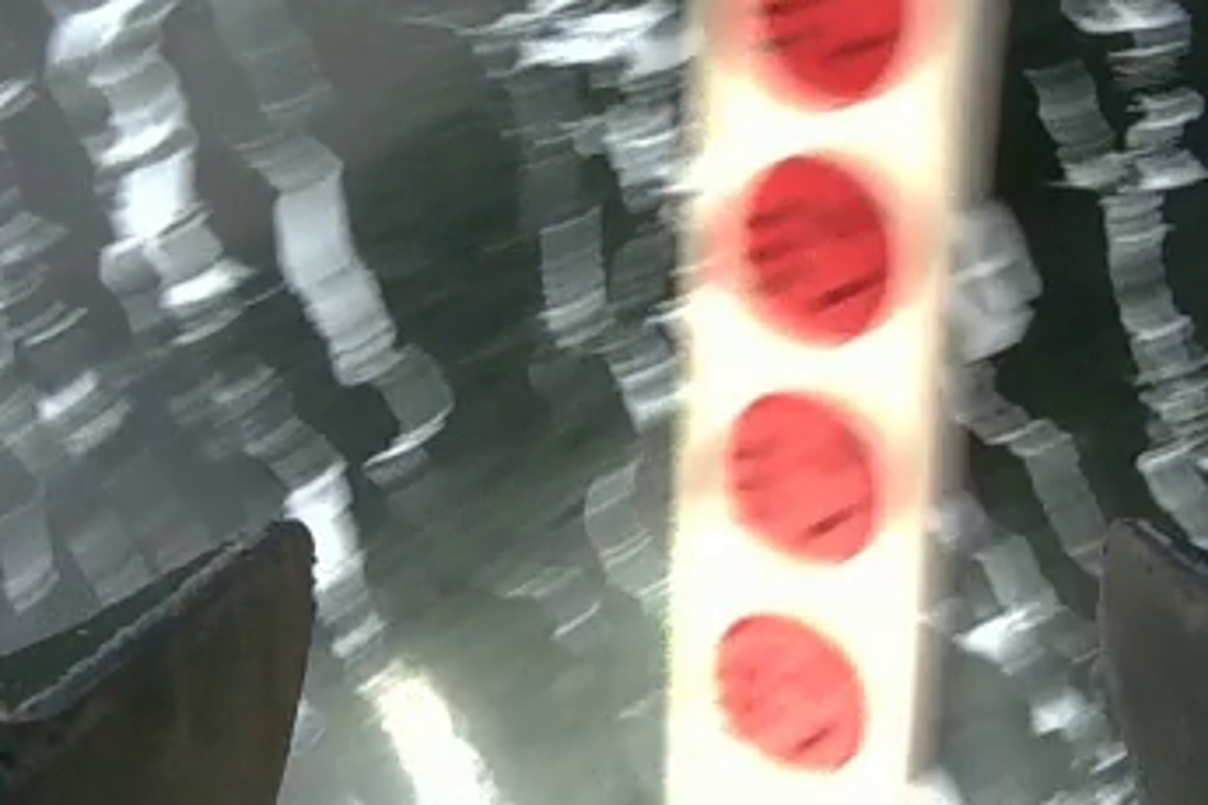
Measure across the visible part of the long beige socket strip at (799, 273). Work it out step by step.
True size ≈ 5.1 cm
Endpoints: (687, 270), (946, 278)
Apparent size = √((946 − 687)² + (278 − 270)²) = 259 px
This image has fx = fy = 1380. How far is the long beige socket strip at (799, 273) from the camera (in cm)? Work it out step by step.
Distance from the camera = focal length × true size / apparent size = 1380 × 5.1 / 259 = 27.2 cm
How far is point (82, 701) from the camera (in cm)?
9.7
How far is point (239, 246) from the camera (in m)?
0.344
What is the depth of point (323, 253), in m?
0.336
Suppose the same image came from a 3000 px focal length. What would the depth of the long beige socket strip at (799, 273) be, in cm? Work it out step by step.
Distance from the camera = focal length × true size / apparent size = 3000 × 5.1 / 259 = 59.1 cm
